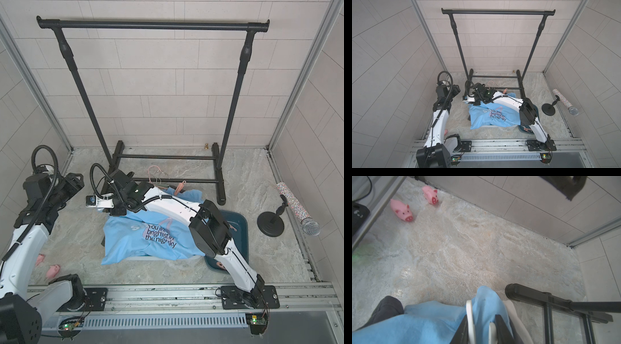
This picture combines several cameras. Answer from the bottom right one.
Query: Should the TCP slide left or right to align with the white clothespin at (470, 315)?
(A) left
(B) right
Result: (A) left
